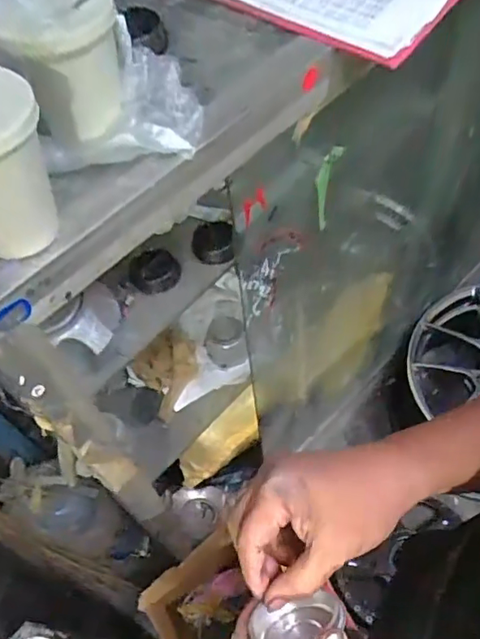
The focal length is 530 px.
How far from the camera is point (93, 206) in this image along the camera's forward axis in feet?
1.608

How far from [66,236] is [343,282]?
0.825m

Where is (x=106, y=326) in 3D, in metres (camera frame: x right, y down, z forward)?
(-0.151, 0.020, 0.646)

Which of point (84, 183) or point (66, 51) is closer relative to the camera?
point (66, 51)

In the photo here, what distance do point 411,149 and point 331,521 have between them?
0.956 m

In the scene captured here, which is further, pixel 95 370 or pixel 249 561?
pixel 95 370

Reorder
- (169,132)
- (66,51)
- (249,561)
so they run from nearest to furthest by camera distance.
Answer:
(249,561), (66,51), (169,132)

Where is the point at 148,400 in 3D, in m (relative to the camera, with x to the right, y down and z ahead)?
(-0.164, 0.160, 0.979)

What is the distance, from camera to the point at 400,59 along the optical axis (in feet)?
1.927

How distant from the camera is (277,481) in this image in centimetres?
31.4

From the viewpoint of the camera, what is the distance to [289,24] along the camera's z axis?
0.610m

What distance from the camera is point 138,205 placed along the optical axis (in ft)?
1.628

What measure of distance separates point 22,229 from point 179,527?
2.695 feet

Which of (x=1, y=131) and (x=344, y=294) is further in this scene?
(x=344, y=294)

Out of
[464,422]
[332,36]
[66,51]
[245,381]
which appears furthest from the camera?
[245,381]

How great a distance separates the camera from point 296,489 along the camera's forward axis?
12.28 inches

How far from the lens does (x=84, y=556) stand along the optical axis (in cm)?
117.3

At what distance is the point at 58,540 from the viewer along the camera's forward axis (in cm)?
111.1

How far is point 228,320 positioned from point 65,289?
0.520 metres

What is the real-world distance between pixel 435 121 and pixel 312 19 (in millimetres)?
520

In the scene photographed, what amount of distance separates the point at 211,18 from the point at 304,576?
1.829 ft

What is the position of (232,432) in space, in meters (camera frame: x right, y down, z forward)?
(-0.014, 0.250, 1.114)

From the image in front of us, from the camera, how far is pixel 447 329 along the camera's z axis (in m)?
1.440
